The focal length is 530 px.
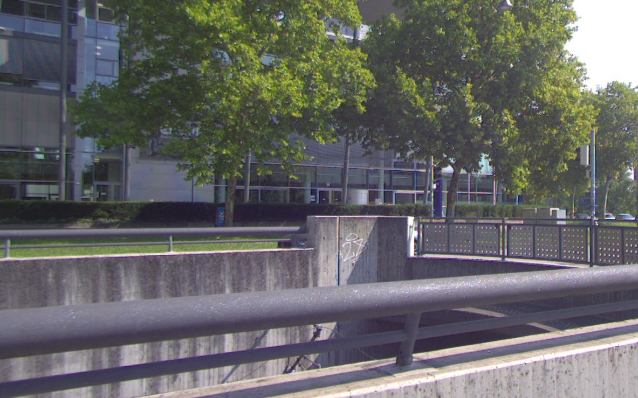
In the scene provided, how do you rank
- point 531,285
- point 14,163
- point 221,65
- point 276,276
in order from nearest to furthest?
1. point 531,285
2. point 276,276
3. point 221,65
4. point 14,163

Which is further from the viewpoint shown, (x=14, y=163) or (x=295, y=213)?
(x=14, y=163)

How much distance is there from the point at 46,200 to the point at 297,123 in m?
13.6

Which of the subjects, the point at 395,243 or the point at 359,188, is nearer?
the point at 395,243

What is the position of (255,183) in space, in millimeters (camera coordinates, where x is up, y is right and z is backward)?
(1281, -5191, -46116)

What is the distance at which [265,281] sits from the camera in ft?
33.3

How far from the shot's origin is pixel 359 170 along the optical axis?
5673 centimetres

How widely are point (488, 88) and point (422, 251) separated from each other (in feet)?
54.2

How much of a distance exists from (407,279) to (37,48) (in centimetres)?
3825

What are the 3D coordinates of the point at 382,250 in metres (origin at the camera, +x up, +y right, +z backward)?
(-1.02, 1.33, -10.97)

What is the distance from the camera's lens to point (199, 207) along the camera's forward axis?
31566 mm

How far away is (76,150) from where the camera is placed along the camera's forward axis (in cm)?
3969

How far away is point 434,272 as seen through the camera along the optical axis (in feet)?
34.5

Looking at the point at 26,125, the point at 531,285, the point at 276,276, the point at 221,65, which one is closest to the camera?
the point at 531,285

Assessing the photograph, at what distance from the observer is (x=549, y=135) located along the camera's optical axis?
25154 millimetres

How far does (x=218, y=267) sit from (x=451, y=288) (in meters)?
4.44

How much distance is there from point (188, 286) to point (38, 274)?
2.19 metres

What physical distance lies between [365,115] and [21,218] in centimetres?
1747

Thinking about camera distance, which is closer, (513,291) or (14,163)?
(513,291)

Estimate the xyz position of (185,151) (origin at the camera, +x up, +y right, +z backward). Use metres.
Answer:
(1.66, -4.68, -19.94)

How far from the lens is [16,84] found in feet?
130

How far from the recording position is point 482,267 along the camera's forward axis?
9882 mm

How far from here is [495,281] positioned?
966 centimetres
